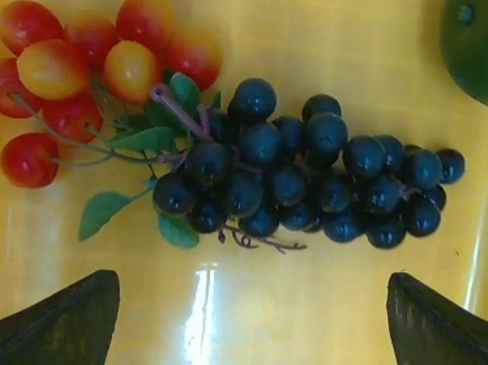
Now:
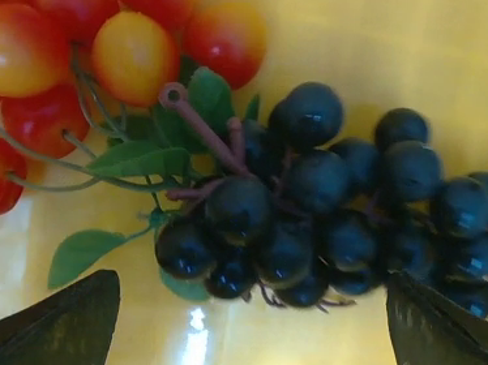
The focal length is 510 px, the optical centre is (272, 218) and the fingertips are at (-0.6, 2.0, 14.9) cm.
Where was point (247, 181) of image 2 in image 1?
[212, 144]
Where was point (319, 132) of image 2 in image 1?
[259, 110]
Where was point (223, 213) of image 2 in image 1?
[197, 163]
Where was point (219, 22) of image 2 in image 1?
[188, 44]
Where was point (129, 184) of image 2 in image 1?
[132, 159]
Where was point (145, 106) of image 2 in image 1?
[140, 104]
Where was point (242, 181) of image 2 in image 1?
[208, 144]
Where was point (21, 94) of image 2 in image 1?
[57, 97]
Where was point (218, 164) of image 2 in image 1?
[192, 138]
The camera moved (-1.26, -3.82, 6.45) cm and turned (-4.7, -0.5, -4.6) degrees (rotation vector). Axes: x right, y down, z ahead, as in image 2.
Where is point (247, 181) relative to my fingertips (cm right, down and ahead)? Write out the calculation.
Same point in image 1: (212, 144)
Lens distortion: small
With the camera's turn undone = (212, 144) rotated by (4.7, 0.5, 4.6) degrees = (224, 96)
Disparity in y = 96 - 181 = -85 px
Pixels from centre = 96 - 218 = -122 px
Depth = (focal length × move down - pixels from centre × move ahead) / disparity = (510 × (-3.82) - (-122) × 6.45) / (-85) = (-1948.2 - (-786.9)) / (-85) = -1161.3 / (-85) = 13.7 cm
Right of the camera = (x - centre x) × depth / focal length = (247 - 272) × 13.7 / 510 = -0.7 cm
Down from the camera = (y - centre y) × depth / focal length = (181 - 218) × 13.7 / 510 = -1.0 cm
Offset = (right, down, depth) - fingertips = (-0.7, -1.0, 13.7) - (-0.6, 2.0, 14.9) = (-0.1, -3.0, -1.2) cm
Between the fingers? no
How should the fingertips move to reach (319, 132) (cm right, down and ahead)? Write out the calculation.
Same point in image 1: (259, 110)
Lens distortion: small
With the camera's turn undone = (259, 110) rotated by (4.7, 0.5, 4.6) degrees = (274, 65)
Disparity in y = 65 - 132 = -67 px
Pixels from centre = 65 - 218 = -153 px
Depth = (focal length × move down - pixels from centre × move ahead) / disparity = (510 × (-3.82) - (-153) × 6.45) / (-67) = (-1948.2 - (-986.85)) / (-67) = -961.35 / (-67) = 14.3 cm
Right of the camera = (x - centre x) × depth / focal length = (319 - 272) × 14.3 / 510 = 1.3 cm
Down from the camera = (y - centre y) × depth / focal length = (132 - 218) × 14.3 / 510 = -2.4 cm
Offset = (right, down, depth) - fingertips = (1.3, -2.4, 14.3) - (-0.6, 2.0, 14.9) = (1.9, -4.4, -0.6) cm
Between the fingers? no
